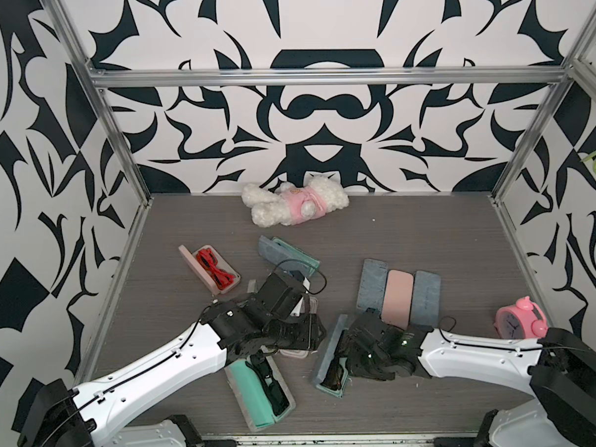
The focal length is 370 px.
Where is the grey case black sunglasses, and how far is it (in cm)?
(333, 377), 83.9 cm
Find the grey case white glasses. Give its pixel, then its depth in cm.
(374, 271), 100.5 cm
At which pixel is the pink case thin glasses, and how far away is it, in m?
(396, 308), 0.942 m
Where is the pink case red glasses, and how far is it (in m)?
(206, 261), 1.029 m
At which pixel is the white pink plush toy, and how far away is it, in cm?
(290, 203), 107.9 cm
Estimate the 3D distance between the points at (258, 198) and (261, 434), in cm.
61.7
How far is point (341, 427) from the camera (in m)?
0.80
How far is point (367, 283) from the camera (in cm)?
98.0
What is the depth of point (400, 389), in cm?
84.3
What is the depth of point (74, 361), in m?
0.91
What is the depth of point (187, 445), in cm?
63.9
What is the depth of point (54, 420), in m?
0.44
